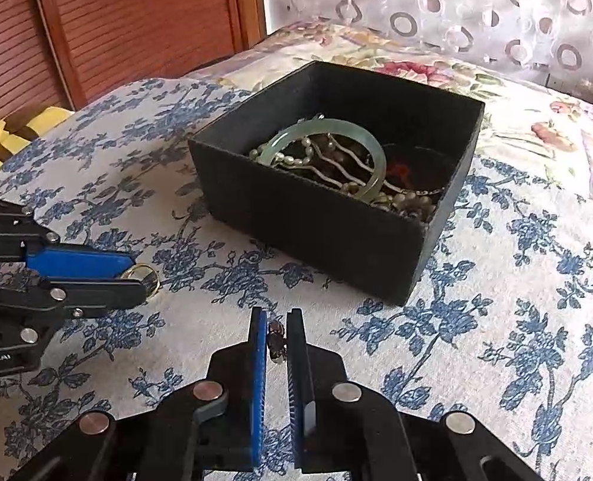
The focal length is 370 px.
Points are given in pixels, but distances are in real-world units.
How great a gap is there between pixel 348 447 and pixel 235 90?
1.096 feet

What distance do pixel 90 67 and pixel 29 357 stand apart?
37.18 inches

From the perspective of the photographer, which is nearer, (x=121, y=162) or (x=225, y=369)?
(x=225, y=369)

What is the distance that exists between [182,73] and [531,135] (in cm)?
107.2

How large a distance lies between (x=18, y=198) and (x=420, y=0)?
2.011 meters

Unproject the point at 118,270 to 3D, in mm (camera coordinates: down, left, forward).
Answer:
(17, 96, 181)

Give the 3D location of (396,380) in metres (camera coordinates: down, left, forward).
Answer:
(0.060, -0.043, 0.145)

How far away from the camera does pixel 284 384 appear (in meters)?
0.147

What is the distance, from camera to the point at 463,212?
20.8 cm

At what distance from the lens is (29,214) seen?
16.0cm

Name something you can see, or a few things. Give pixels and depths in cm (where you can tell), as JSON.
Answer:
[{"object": "green bangle", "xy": [325, 133]}, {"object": "black box", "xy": [337, 210], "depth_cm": 14.7}]

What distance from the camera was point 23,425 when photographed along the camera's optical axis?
0.417 ft

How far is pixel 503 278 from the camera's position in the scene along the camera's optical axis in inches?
6.84

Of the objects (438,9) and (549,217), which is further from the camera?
(438,9)

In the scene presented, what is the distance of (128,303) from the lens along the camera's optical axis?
0.169 metres

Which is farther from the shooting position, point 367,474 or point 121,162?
point 121,162

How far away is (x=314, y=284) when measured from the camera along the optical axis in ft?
0.596

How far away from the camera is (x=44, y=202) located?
0.810 feet
